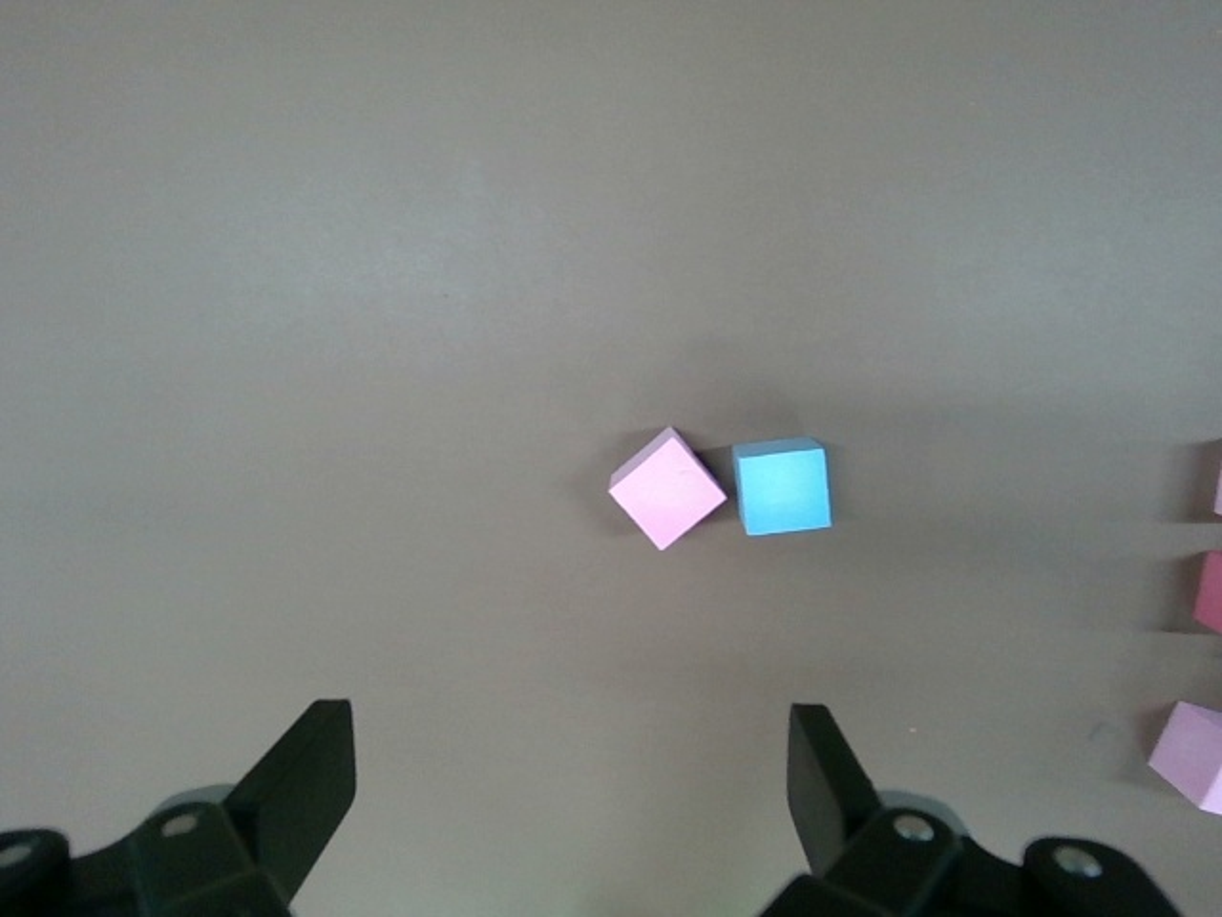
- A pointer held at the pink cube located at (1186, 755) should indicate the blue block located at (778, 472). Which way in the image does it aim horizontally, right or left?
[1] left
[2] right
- 1
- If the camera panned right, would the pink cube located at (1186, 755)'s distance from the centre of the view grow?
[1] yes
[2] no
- 2
